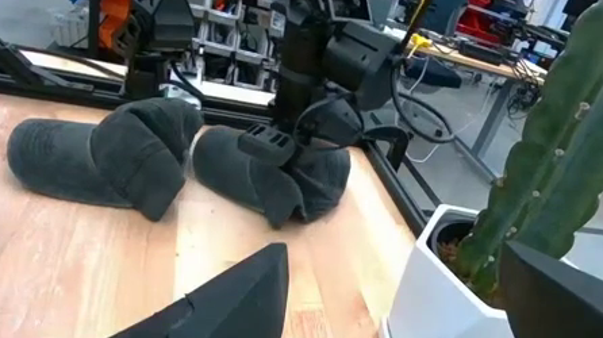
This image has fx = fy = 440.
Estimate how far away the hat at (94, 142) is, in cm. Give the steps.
True size ≈ 18.3 cm
Edges: (19, 125), (181, 163)
Apparent size = √((181 − 19)² + (163 − 125)²) = 166 px
Depth = focal length × true size ÷ apparent size = 440 × 18.3 ÷ 166 = 48.5 cm
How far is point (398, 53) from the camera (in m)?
0.421
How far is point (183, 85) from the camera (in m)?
0.688
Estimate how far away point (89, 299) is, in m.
0.356
